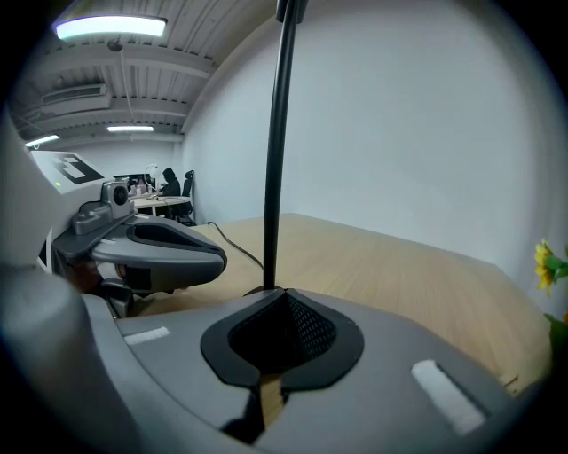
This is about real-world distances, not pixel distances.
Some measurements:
need distance the point at (193,162) to the point at (216,154)
Round it. Reply in plain English. -> From the point at (193,162) to the point at (216,154) it is 129 cm.
Depth reading at the point at (193,162)? Round it. Reply in plain English. -> The point at (193,162) sits 228 cm from the camera.
What distance separates the point at (219,197) from the camera? Round it. Reply in plain English. -> Along the camera's viewing axis, the point at (219,197) is 157 cm out.
